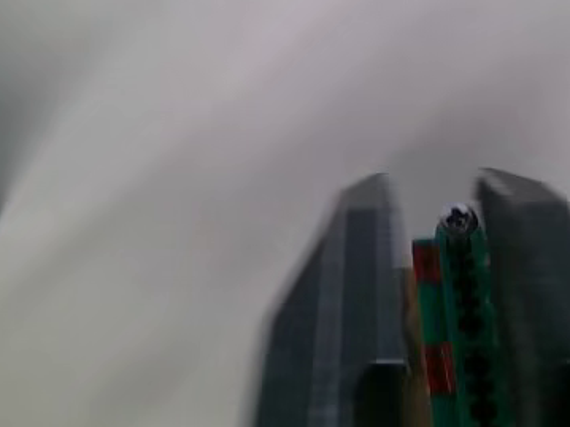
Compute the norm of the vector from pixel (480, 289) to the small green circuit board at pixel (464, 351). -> 1.0 cm.
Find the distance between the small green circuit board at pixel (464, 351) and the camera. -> 8.8 cm.
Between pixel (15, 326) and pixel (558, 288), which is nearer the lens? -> Pixel (558, 288).
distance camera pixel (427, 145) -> 13.4 cm.
